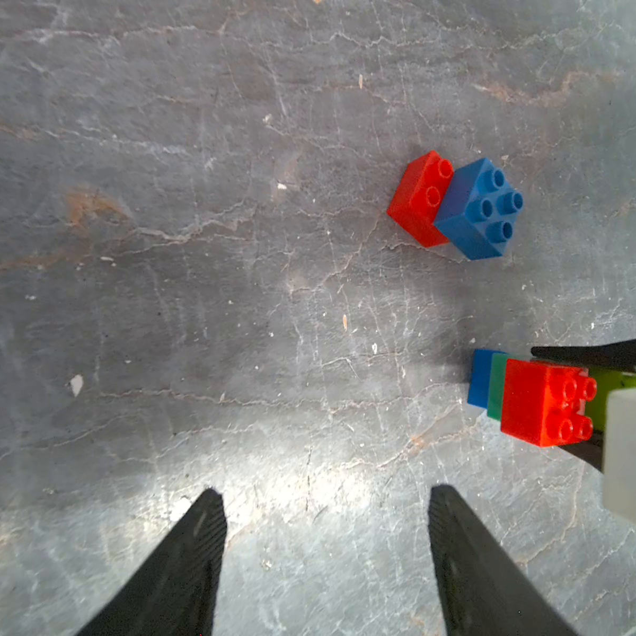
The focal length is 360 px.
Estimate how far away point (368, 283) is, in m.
0.18
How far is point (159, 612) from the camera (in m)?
0.06
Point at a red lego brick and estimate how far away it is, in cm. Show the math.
Pixel: (548, 391)
Endpoints: (544, 446), (552, 364)
Span in the image = sqrt((552 - 544)^2 + (446 - 364)^2) = 82 px
Actual span ≈ 3.3 cm
Depth = focal length * actual span / span in the image = 360 * 3.3 / 82 = 14.5 cm
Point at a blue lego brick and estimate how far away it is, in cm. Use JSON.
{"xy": [481, 206], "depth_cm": 15.7}
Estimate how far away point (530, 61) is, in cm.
24.2
